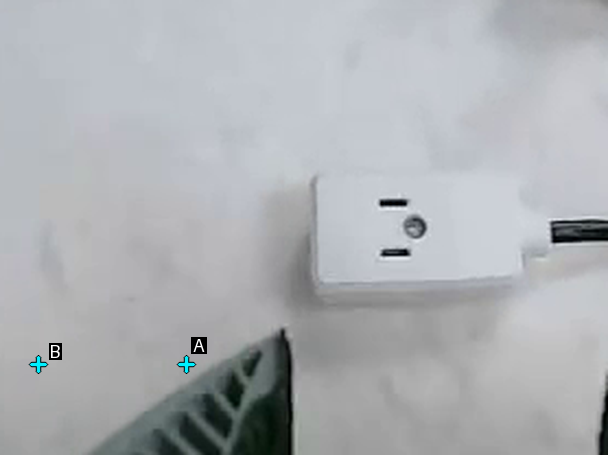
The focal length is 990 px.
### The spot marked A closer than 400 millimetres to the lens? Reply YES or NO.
YES

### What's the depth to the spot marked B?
235 millimetres

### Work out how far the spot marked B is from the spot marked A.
35 millimetres

